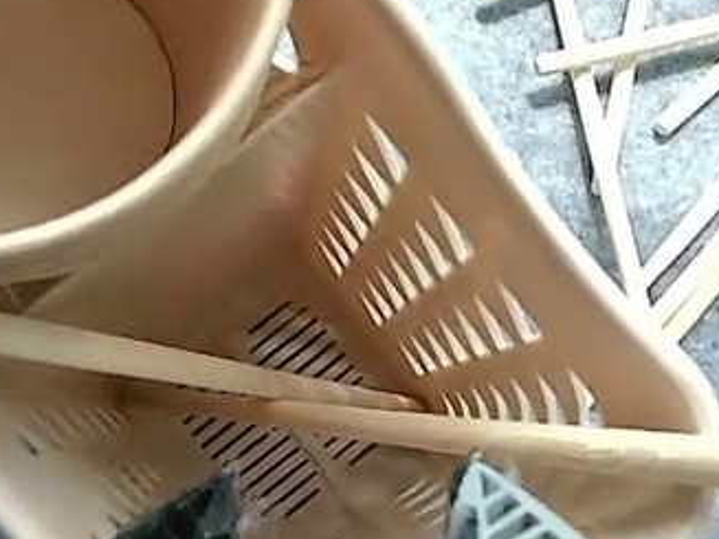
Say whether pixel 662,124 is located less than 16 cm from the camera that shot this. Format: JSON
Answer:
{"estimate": false}
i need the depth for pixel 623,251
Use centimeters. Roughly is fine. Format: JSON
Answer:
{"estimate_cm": 27}
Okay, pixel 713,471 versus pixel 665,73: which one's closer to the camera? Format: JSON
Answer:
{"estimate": "pixel 713,471"}
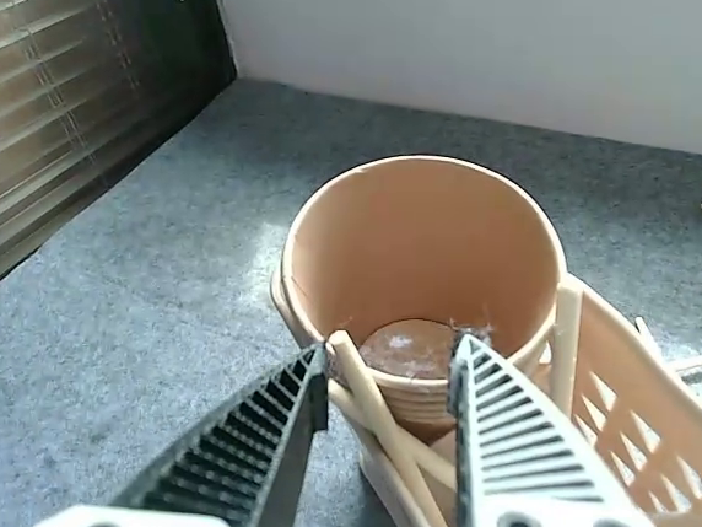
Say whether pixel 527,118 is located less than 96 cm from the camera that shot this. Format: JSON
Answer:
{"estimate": true}
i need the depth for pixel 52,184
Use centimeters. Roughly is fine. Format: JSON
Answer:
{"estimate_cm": 55}
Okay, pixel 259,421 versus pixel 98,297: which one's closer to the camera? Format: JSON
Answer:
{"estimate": "pixel 259,421"}
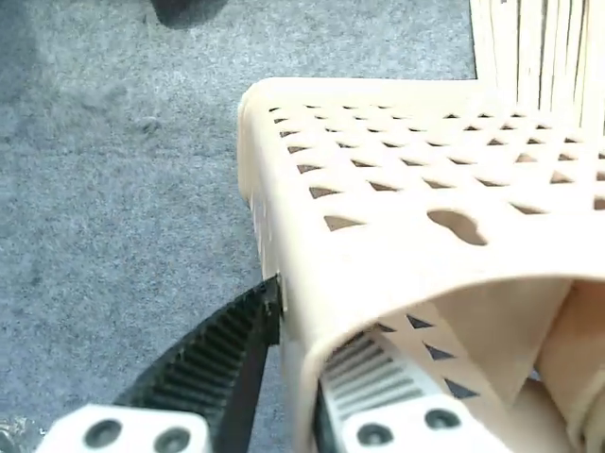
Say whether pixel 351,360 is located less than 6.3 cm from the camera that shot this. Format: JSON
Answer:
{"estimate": false}
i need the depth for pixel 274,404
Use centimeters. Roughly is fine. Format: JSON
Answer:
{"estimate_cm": 29}
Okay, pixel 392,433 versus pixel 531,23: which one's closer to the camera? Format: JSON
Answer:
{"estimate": "pixel 392,433"}
